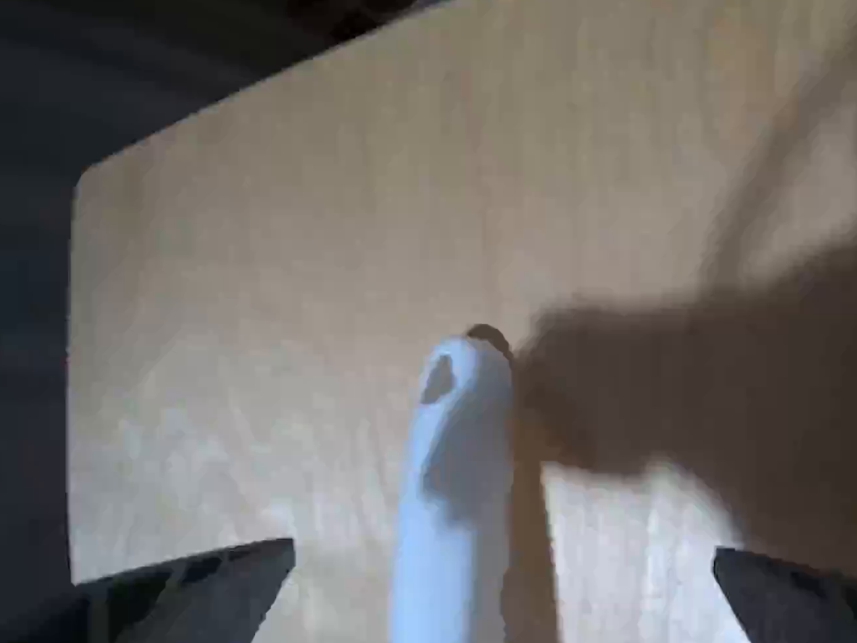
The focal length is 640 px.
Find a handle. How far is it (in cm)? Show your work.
Pixel: (451, 515)
Endpoints: (394, 568), (503, 575)
Size in the image = sqrt((503 - 394)^2 + (575 - 568)^2) = 109 px
True size: about 2.7 cm
Distance = focal length * true size / size in the image = 640 * 2.7 / 109 = 15.9 cm
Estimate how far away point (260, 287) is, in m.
0.246
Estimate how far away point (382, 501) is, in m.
0.208
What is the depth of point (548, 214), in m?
0.172
